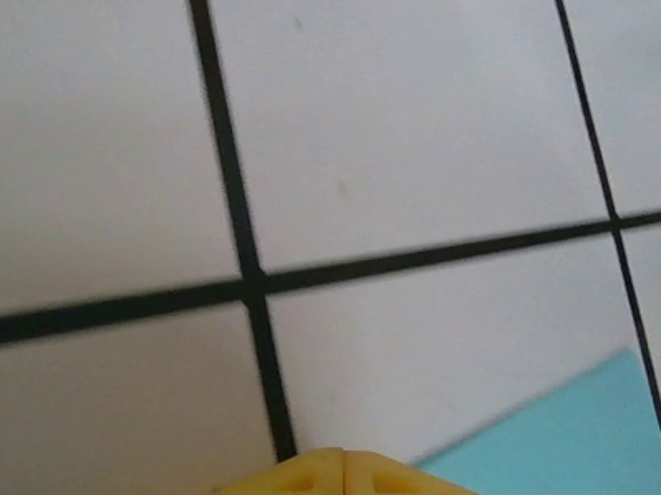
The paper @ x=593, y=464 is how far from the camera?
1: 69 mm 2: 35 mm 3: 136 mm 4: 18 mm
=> 3
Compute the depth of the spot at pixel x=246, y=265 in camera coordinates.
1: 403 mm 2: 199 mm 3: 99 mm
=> 3
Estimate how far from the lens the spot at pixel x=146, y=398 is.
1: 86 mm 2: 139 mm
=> 1
